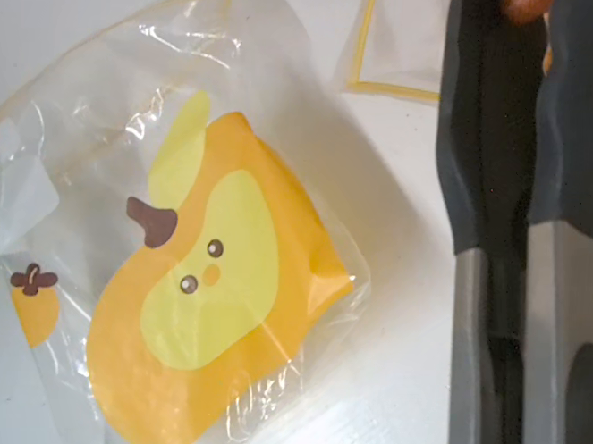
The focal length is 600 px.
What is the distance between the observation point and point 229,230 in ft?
0.941

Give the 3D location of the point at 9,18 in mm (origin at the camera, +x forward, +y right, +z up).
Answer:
(447, -164, 120)

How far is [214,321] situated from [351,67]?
0.131 meters

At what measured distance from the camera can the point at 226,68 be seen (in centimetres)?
36.2

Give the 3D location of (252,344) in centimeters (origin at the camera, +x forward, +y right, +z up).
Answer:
(28.0, -1.4, -4.7)

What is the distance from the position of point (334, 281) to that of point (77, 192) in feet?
0.464

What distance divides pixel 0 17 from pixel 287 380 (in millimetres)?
300

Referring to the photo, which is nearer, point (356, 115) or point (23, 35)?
point (356, 115)

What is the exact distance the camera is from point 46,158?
34.0 cm

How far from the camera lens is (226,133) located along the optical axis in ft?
0.957

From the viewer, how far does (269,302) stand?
27.4cm

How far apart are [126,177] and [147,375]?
0.273ft

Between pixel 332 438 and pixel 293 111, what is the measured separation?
15.2 centimetres

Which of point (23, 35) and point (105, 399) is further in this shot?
point (23, 35)

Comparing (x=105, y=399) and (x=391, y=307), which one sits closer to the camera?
(x=391, y=307)

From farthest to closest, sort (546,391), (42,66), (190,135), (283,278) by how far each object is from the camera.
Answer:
(42,66)
(190,135)
(283,278)
(546,391)

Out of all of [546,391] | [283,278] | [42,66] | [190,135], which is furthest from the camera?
[42,66]

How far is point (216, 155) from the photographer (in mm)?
293

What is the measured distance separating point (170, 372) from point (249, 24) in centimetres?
17.6

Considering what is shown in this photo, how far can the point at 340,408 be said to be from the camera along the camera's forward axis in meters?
0.283

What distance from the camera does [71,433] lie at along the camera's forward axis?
0.332 meters

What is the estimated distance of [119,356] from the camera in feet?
1.017

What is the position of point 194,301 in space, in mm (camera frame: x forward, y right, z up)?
(294, -38, -30)
